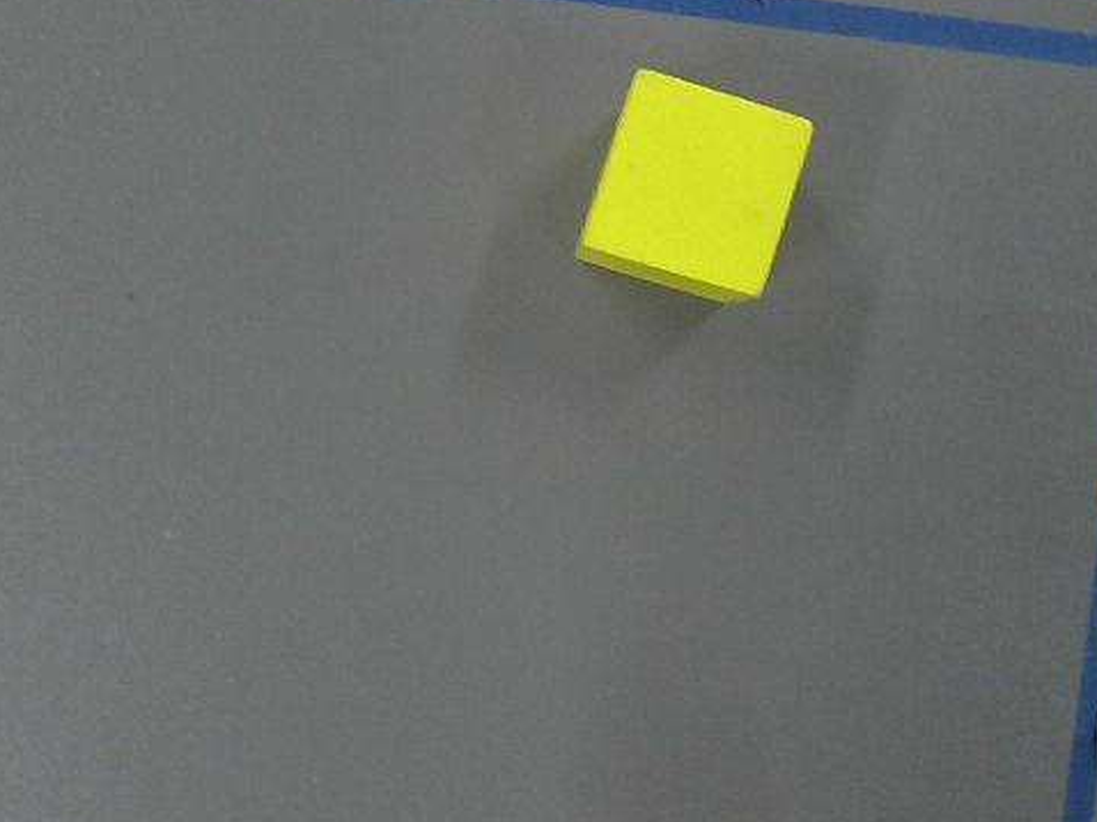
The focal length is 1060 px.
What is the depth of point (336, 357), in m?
0.32
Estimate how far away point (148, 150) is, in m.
0.32
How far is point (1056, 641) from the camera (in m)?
0.34
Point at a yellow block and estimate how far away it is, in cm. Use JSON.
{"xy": [689, 212], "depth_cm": 27.7}
